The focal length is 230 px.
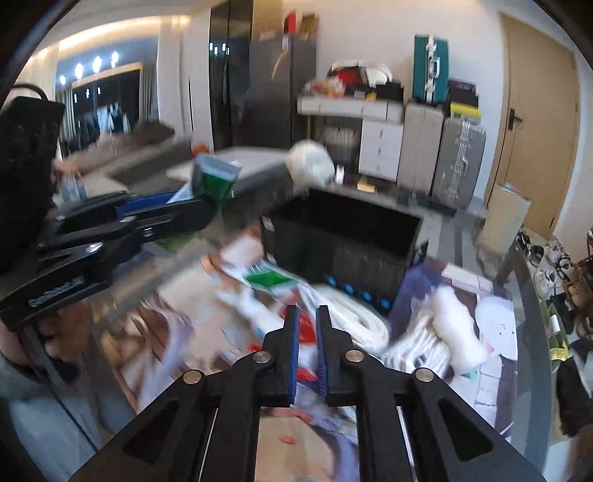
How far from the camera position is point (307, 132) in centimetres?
204.2

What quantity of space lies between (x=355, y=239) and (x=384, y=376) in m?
0.297

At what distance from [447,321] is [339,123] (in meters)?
2.165

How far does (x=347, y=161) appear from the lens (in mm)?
1893

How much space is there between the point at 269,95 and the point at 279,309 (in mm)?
2252

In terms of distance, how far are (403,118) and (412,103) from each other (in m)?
0.159

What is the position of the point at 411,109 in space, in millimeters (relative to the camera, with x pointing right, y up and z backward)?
(766, 1088, -1289)

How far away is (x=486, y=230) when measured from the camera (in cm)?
34.4

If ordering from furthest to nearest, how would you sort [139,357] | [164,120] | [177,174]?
1. [164,120]
2. [177,174]
3. [139,357]

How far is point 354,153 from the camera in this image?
1.834m

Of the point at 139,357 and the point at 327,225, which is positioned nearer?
the point at 139,357

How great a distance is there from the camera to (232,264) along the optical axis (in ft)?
1.016

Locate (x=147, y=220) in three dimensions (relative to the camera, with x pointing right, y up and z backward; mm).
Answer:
(-85, 19, -98)

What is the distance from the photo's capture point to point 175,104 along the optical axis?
239.7cm

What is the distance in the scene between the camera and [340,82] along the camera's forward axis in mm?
1592

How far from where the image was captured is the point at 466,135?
3.755 feet

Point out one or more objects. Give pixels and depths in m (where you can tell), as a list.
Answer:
- open black rectangular storage bin (340, 237)
- white plush toy (456, 323): 0.180 m
- glass table (526, 297)

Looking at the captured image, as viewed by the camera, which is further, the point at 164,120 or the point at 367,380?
the point at 164,120
